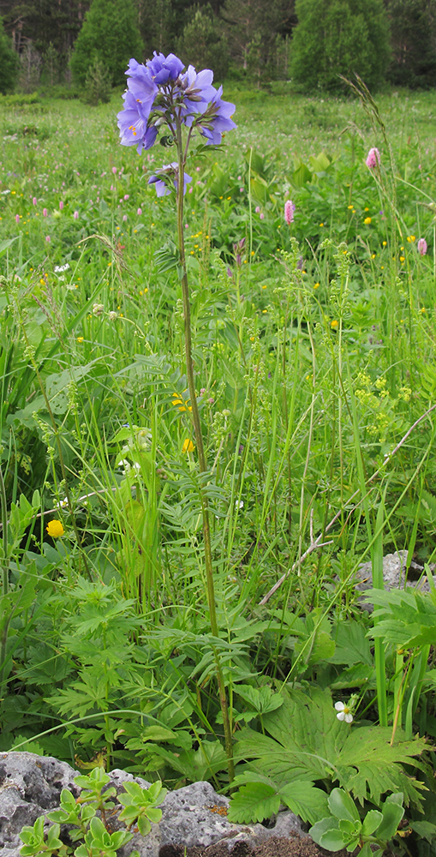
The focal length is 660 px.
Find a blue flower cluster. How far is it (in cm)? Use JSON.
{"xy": [171, 102], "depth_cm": 52.3}
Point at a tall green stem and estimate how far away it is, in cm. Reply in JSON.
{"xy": [202, 460], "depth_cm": 55.5}
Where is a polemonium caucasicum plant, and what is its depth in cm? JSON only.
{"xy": [175, 123], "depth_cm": 54.0}
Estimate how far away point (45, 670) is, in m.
0.688
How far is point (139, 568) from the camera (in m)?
0.755
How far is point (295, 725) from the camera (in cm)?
63.7
